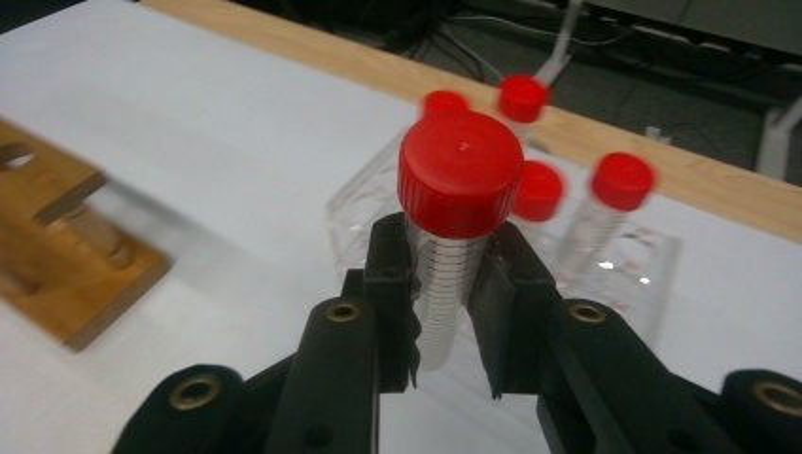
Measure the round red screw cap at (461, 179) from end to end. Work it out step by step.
True size ≈ 2.1 cm
Opposite edges: (461, 112), (461, 237)
Size in pixels = 237 - 112 = 125 px
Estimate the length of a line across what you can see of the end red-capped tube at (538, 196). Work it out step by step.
True size ≈ 2.0 cm
Opposite edges: (533, 220), (547, 165)
Size in pixels = sqrt((547 - 533)^2 + (220 - 165)^2) = 57 px
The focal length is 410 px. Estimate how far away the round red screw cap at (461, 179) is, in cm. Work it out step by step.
Depth = focal length * true size / size in pixels = 410 * 2.1 / 125 = 6.9 cm
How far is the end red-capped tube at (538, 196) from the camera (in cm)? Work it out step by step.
Depth = focal length * true size / size in pixels = 410 * 2.0 / 57 = 14.4 cm
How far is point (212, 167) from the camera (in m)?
0.324
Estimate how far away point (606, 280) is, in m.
0.181
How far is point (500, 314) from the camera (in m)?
0.079
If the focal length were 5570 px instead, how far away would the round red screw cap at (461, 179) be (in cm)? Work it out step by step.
Depth = focal length * true size / size in pixels = 5570 * 2.1 / 125 = 93.6 cm
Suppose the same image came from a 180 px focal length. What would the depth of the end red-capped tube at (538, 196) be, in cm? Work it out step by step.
Depth = focal length * true size / size in pixels = 180 * 2.0 / 57 = 6.3 cm
